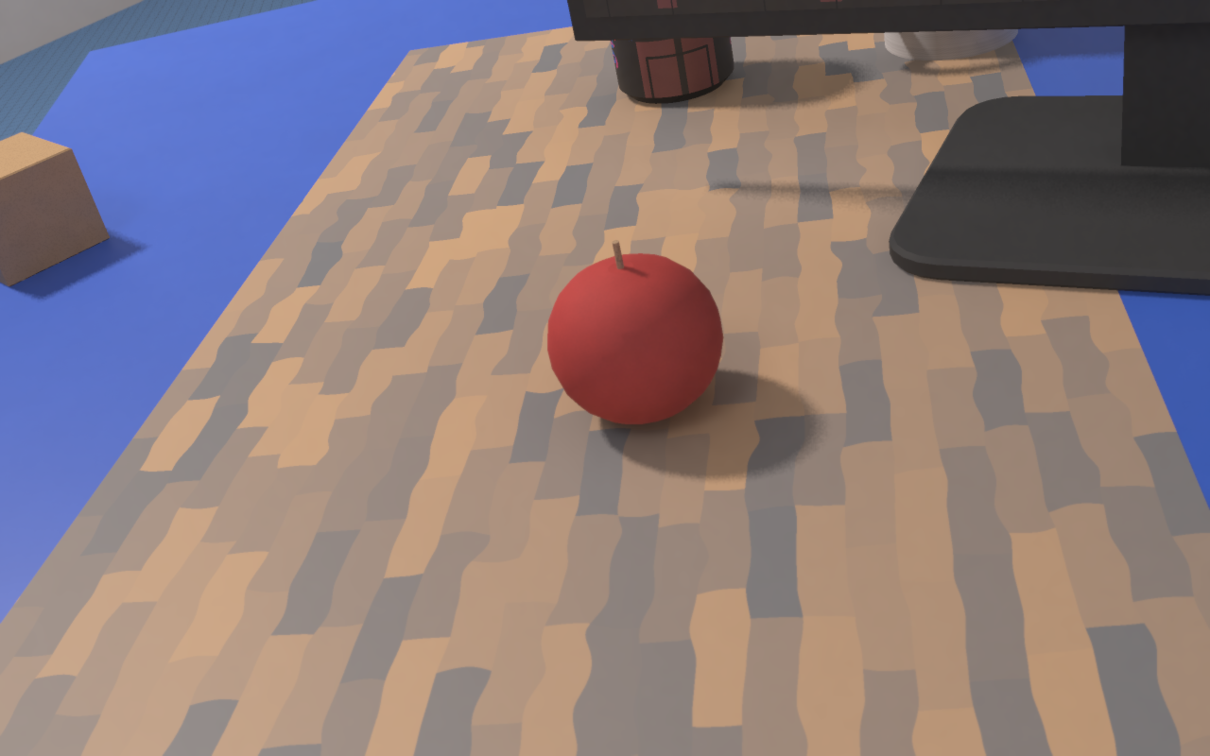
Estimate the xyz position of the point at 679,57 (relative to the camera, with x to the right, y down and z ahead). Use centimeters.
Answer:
(4.1, -17.9, 72.9)

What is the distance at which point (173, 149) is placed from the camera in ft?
2.771

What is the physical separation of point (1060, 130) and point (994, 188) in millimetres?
63

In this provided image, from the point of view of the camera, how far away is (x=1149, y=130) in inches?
21.55

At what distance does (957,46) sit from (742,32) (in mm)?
187

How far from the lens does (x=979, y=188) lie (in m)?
0.567

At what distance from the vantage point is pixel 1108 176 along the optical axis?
55.5 cm

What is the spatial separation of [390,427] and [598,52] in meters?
0.419

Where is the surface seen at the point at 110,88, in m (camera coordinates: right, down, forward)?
(-0.377, -0.221, 0.995)

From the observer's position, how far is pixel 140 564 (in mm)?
464

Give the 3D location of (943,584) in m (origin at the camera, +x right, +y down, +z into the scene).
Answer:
(0.099, 0.060, 0.382)

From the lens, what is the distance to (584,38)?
63.0 centimetres

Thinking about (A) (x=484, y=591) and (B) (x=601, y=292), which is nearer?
(A) (x=484, y=591)

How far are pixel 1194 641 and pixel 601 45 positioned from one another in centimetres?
61.1

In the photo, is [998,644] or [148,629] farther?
[148,629]

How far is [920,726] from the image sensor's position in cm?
34.0

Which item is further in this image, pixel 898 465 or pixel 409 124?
pixel 409 124

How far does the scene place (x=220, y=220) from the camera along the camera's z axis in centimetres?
72.6

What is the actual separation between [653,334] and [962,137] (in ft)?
0.815

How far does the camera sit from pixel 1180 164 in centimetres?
55.0

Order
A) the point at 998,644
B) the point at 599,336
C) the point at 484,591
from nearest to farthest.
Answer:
the point at 998,644 → the point at 484,591 → the point at 599,336

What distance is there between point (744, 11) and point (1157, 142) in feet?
0.608

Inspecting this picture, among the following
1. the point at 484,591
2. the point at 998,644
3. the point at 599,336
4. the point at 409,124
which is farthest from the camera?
the point at 409,124
